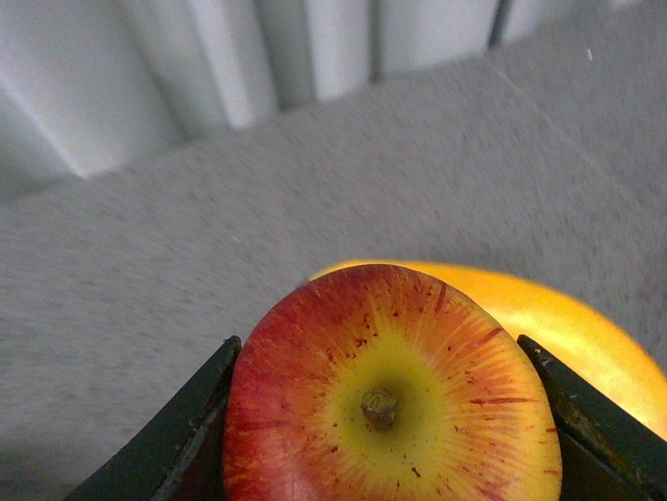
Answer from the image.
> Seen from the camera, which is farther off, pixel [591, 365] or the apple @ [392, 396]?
pixel [591, 365]
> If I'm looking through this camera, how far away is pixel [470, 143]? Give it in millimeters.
about 297 millimeters
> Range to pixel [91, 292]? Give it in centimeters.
about 24.9 centimeters
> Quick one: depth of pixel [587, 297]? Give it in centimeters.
about 22.8 centimeters
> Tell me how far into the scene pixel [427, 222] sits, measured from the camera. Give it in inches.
about 10.3 inches
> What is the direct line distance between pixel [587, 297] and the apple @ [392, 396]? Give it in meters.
about 0.201 meters
